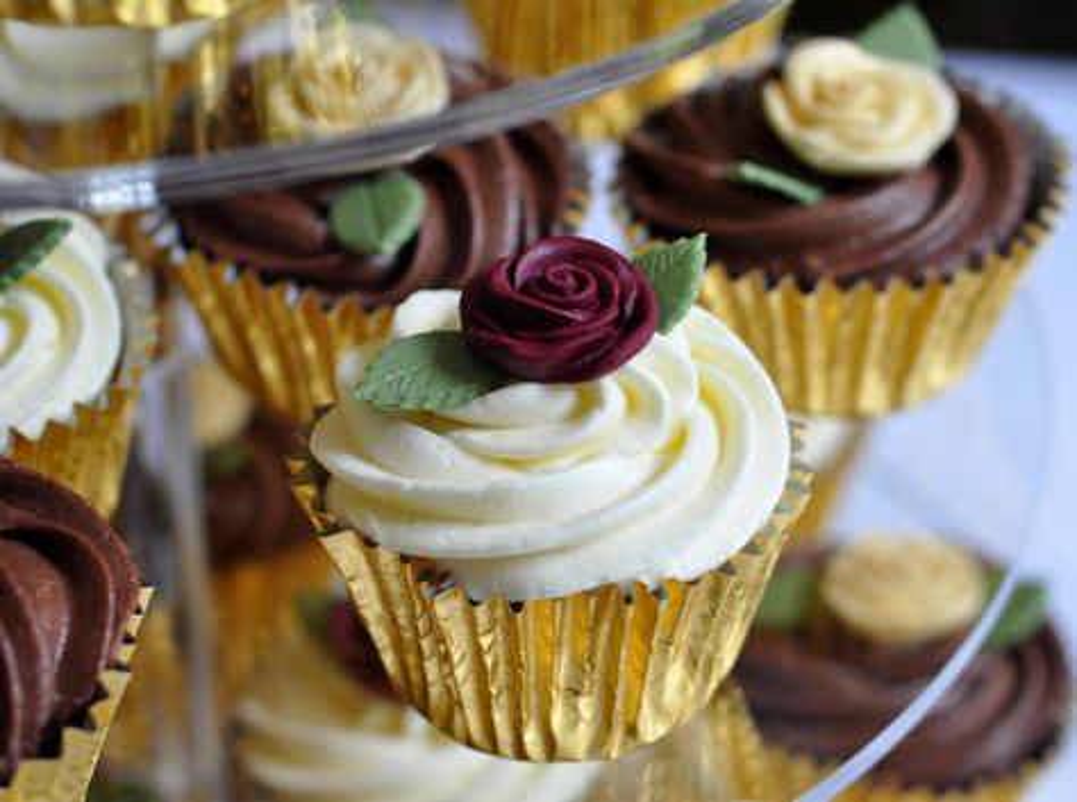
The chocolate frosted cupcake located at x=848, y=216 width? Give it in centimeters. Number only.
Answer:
7.3
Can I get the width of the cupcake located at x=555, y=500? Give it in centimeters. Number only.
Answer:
7.1
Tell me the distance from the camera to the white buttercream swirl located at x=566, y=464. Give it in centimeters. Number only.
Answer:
33.3
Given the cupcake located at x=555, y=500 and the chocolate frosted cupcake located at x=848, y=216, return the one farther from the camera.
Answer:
chocolate frosted cupcake
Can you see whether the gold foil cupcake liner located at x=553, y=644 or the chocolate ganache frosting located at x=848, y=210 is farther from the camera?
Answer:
chocolate ganache frosting
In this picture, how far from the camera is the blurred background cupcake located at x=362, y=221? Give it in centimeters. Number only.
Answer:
40.8
